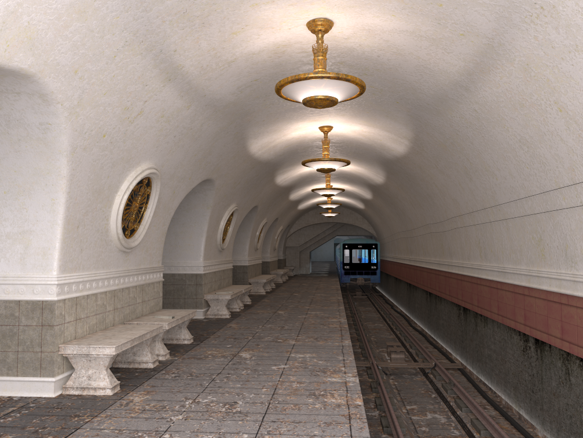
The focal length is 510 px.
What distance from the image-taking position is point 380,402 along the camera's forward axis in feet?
26.8

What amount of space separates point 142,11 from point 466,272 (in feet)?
27.3

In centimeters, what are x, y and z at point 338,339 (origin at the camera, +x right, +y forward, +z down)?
(78, 858, 201)

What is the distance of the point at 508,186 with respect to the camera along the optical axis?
7230 mm

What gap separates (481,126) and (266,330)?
17.1 feet

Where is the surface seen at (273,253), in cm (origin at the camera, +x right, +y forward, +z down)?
(-86, 2470, 166)

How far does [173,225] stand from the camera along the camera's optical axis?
1126 cm

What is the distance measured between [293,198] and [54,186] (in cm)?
1570

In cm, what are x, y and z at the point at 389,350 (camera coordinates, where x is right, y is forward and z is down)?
(239, 1252, 320)

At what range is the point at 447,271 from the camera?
12202 mm

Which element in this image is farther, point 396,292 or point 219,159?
point 396,292

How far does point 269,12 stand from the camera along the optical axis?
17.5 ft

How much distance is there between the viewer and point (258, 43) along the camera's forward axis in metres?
6.00

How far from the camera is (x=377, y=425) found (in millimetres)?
7355

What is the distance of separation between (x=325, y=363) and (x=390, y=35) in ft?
13.6

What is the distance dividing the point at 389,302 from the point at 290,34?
2008 centimetres

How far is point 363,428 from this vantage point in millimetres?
4290

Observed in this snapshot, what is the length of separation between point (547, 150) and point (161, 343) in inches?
213

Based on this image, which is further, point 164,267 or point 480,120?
point 164,267

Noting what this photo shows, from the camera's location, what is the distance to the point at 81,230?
574 cm

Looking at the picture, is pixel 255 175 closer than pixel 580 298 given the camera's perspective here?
No

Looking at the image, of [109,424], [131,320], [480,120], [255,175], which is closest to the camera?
[109,424]

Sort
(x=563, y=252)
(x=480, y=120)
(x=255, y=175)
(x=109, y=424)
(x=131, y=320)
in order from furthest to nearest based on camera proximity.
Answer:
(x=255, y=175) → (x=131, y=320) → (x=480, y=120) → (x=563, y=252) → (x=109, y=424)
